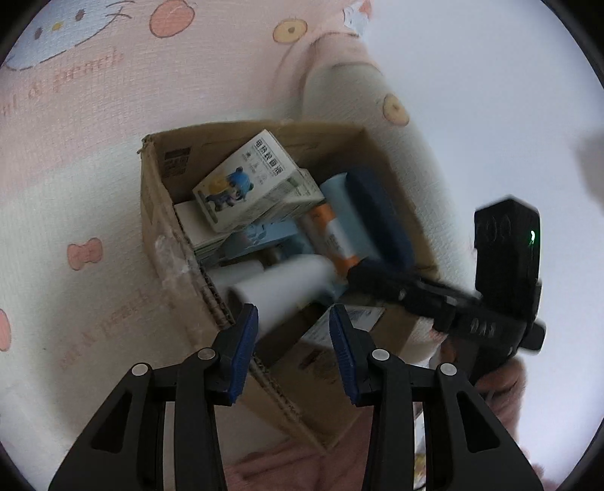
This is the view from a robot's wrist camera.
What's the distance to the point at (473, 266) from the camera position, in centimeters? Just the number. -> 31.3
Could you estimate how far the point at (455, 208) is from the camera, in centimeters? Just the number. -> 29.8
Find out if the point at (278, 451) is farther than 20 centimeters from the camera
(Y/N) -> Y
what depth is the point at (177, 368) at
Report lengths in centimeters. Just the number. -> 7.2
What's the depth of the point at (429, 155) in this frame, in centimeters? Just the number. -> 28.6
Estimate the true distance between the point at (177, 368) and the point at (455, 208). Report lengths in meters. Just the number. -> 0.384
